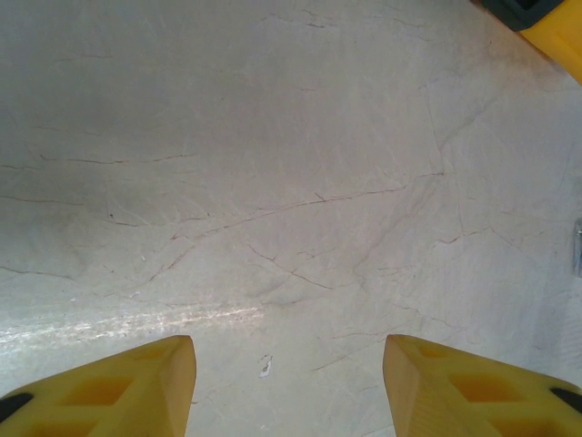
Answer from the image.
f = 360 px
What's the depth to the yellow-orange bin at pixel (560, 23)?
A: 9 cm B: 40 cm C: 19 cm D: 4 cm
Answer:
C
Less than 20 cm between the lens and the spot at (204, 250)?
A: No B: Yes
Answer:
B
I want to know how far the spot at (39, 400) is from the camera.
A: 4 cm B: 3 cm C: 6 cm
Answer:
C
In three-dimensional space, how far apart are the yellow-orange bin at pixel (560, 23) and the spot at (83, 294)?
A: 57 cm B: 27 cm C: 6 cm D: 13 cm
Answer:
B
